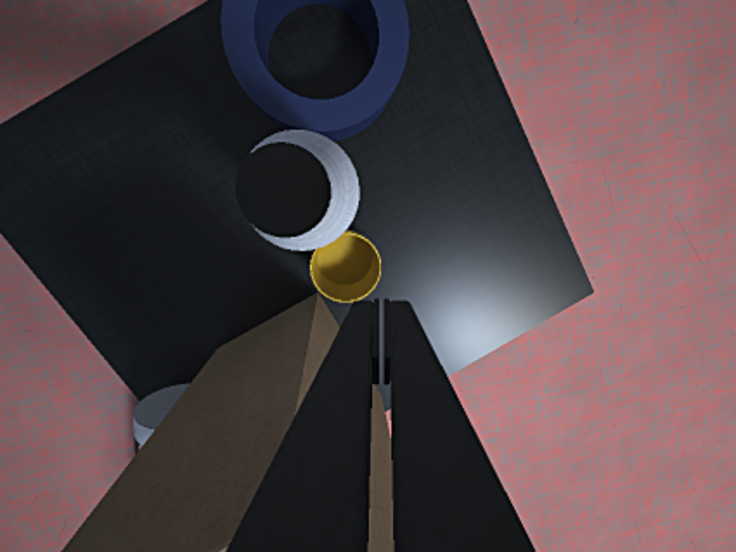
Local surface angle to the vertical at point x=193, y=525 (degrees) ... 0°
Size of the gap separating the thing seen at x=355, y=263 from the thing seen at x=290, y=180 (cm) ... 0.4cm
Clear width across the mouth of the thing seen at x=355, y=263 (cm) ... 4.8cm
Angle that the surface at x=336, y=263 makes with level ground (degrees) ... 0°
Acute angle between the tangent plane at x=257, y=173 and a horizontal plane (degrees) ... 0°
